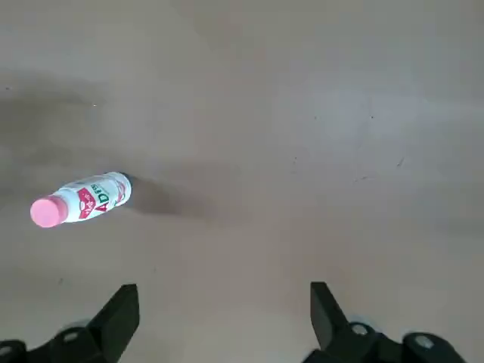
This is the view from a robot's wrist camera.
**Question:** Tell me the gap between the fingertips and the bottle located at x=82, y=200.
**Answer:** About 35.0cm.

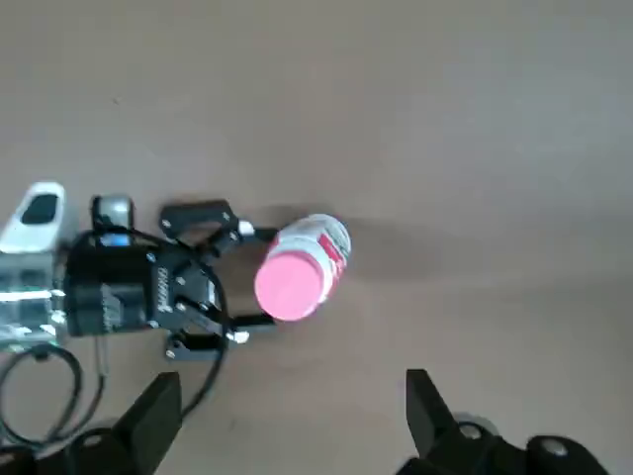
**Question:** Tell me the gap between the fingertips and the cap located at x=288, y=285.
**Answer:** About 6.9cm.

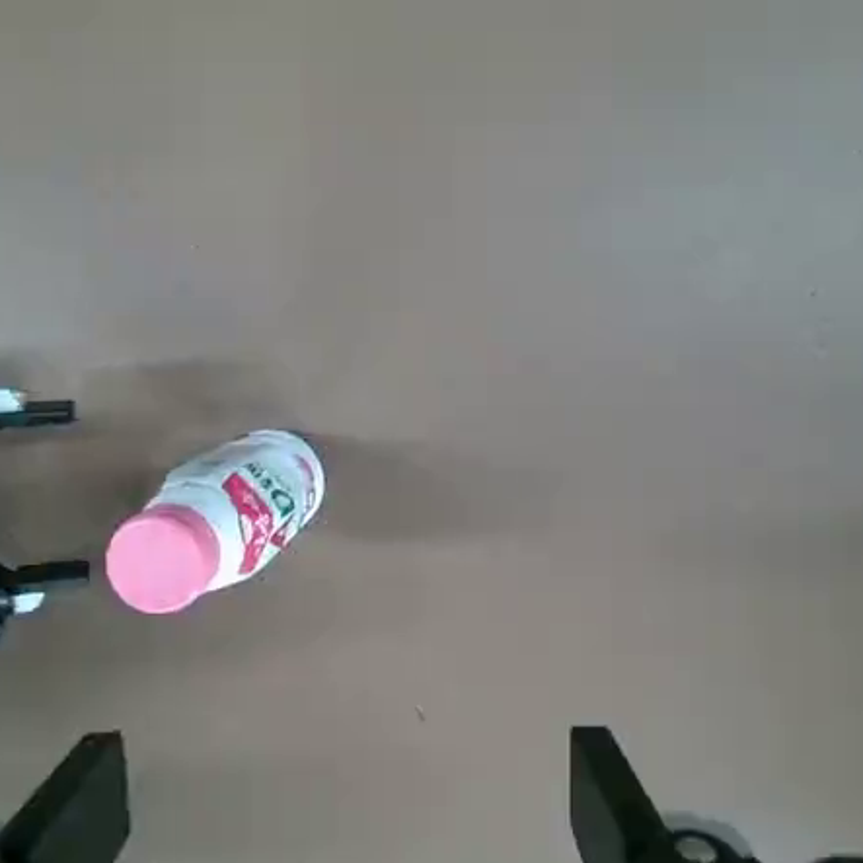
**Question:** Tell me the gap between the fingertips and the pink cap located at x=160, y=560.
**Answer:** About 15.4cm.

